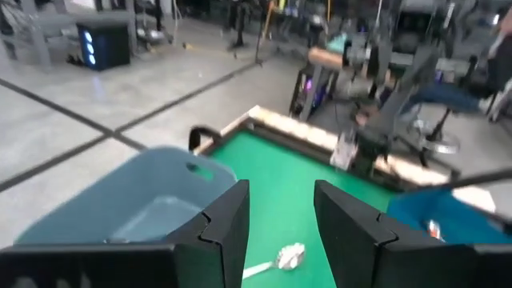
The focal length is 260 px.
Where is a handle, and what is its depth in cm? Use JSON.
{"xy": [200, 131], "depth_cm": 69.8}
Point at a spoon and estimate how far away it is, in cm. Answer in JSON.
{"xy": [290, 255], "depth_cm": 44.1}
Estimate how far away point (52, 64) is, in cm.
277.5
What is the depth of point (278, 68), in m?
3.93
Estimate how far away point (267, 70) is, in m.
3.78
